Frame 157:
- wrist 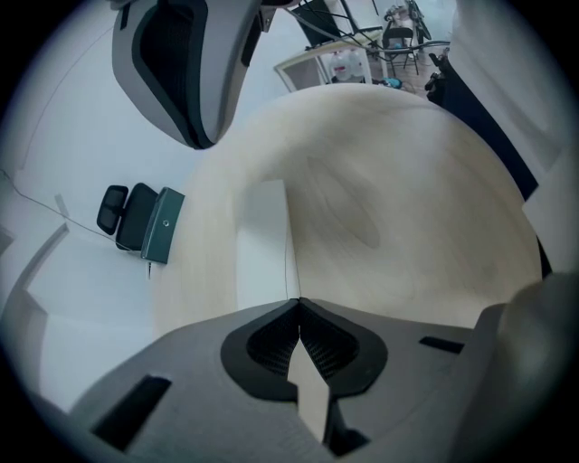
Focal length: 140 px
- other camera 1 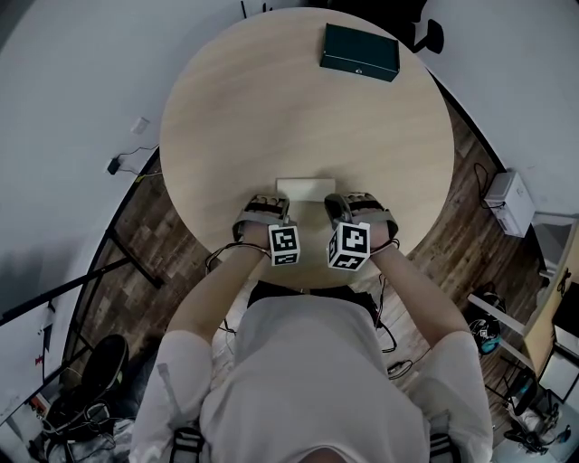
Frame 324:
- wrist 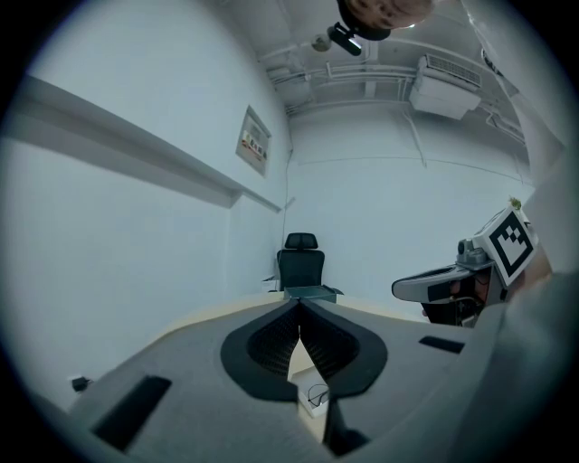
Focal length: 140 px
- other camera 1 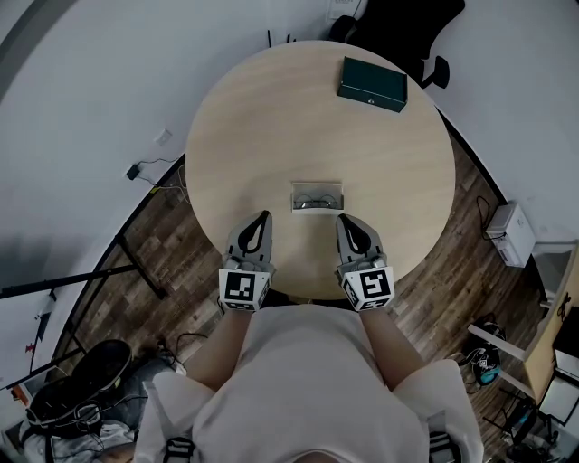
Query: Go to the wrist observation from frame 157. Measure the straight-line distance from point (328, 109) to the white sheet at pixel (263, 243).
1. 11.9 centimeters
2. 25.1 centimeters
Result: 2
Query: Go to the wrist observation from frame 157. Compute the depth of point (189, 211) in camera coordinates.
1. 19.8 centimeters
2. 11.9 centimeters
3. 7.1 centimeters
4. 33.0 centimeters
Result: 4
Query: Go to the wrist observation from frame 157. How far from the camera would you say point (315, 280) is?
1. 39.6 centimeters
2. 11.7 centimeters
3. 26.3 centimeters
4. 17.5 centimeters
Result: 2
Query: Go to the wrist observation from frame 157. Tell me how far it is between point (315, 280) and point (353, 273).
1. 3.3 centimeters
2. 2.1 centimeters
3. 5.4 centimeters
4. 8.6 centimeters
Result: 1
